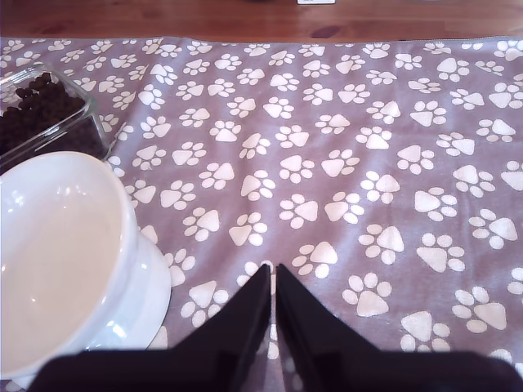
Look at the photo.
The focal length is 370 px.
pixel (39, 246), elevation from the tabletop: 4.3 cm.
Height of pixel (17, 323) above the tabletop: 4.2 cm.
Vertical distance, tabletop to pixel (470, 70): 0.0 cm.
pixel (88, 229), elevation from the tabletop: 5.4 cm.
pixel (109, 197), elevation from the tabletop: 7.6 cm.
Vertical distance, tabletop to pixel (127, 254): 7.4 cm.
